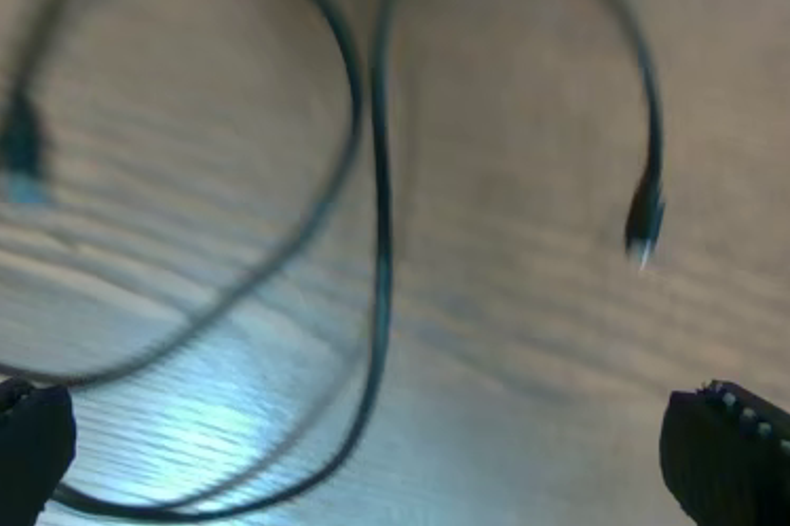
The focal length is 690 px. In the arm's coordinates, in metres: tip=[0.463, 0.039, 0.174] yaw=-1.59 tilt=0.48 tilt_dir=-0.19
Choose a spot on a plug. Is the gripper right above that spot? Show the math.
Plug: at (647, 205)
Spot straight below the gripper: (330, 270)
Error right in the picture: about 0.128 m
Error up in the picture: about 0.025 m
Picture right, in the arm's axes = (cos(yaw), sin(yaw)) = (cos(-1.59), sin(-1.59)) = (-0.019, -1.000)
Picture up, in the arm's axes = (-sin(yaw), cos(yaw)) = (1.000, -0.019)
Move = error right * picture right + error up * picture up = 0.128 * (-0.019, -1.000) + 0.025 * (1.000, -0.019) = (0.023, -0.128) m
Goal = tip + move = (0.463, 0.039) + (0.023, -0.128) = (0.486, -0.089) m
Length of the move = sqrt(0.023^2 + (-0.128)^2) = 0.130 m
Lined up (within 0.02 m)? 0.130 >= 0.02, so no
